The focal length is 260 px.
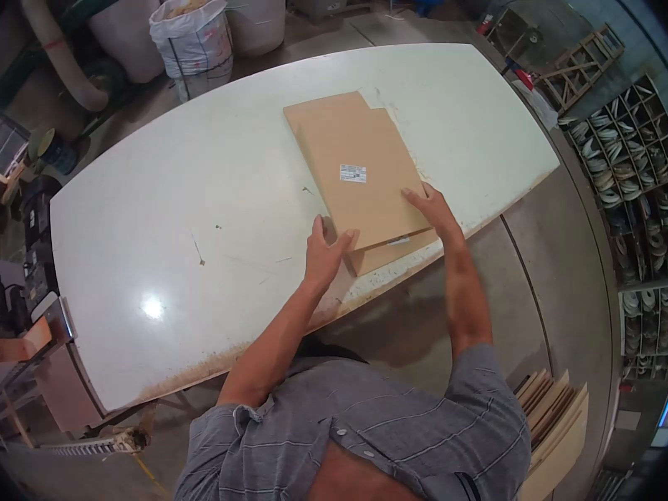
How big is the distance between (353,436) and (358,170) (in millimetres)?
521

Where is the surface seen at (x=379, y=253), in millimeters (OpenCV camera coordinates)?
(106, 7, 601)

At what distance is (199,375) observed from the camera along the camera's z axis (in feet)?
1.65

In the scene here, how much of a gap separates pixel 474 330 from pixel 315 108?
67.8cm

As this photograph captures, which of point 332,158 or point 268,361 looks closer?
point 268,361

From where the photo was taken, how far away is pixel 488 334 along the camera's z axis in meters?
0.40

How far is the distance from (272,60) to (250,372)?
251.3 centimetres

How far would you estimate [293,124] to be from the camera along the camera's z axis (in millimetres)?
636

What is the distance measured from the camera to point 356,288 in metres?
0.60

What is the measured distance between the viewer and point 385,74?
73.5 cm

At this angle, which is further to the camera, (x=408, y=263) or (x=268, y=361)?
(x=408, y=263)

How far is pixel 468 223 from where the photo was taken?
667mm

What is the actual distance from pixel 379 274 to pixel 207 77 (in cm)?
179.8

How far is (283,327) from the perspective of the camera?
1.391ft

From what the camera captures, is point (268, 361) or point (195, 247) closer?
point (268, 361)

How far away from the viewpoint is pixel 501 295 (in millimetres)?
1581

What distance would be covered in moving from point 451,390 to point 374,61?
0.97 meters

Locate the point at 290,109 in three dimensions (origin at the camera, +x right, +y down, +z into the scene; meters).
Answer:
(-0.123, -0.397, 0.644)

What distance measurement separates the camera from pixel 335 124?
63.3 cm

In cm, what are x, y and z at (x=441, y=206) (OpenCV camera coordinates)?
(23.9, -9.6, 53.2)

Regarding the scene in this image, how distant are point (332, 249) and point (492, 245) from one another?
61.59 inches
